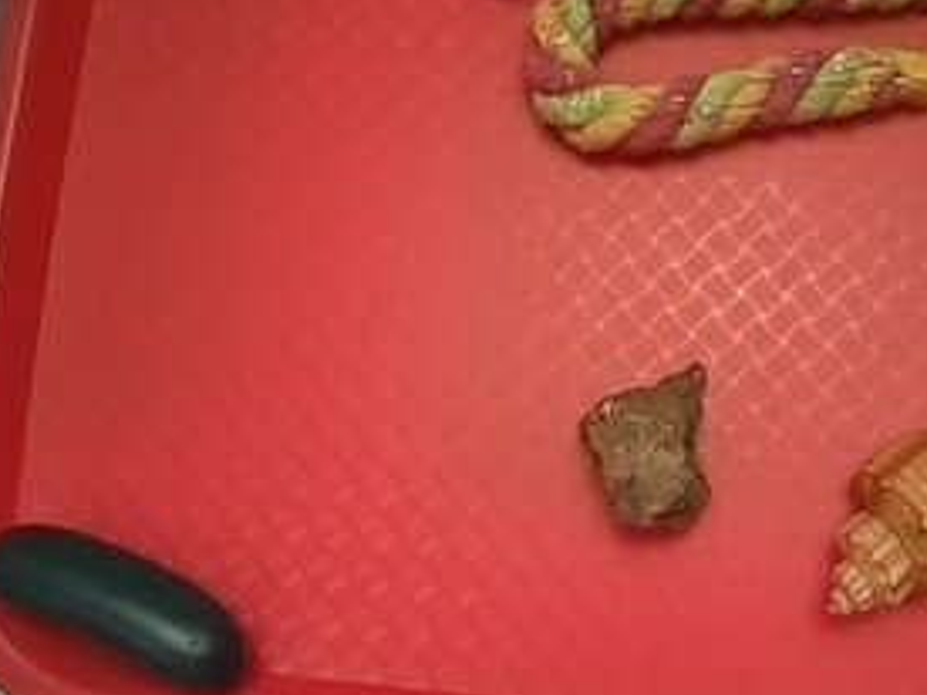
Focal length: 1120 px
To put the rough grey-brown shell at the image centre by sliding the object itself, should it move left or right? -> left
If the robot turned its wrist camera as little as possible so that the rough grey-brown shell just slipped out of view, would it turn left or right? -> left
